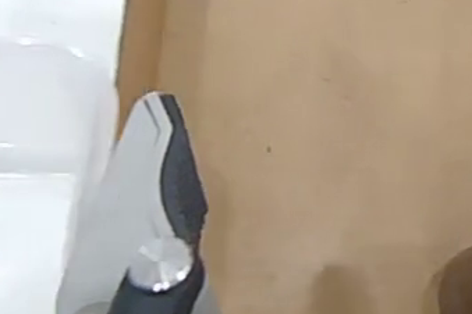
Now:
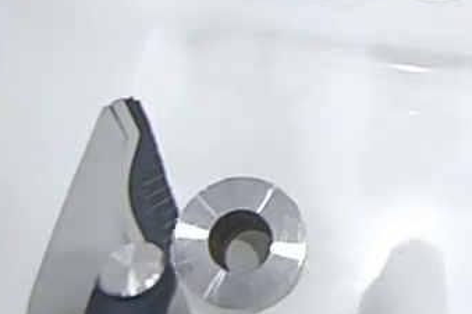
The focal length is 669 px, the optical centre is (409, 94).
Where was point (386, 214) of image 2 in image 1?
out of view
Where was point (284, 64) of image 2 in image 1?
out of view
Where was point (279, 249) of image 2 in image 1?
out of view
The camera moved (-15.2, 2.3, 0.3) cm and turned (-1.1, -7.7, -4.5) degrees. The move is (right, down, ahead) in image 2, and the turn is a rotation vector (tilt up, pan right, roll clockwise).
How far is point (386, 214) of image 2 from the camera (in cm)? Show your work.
Same point in image 1: out of view, so can't triangulate
Depth ≈ 25.3 cm
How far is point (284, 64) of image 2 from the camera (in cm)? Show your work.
Same point in image 1: out of view, so can't triangulate
Depth ≈ 26.5 cm
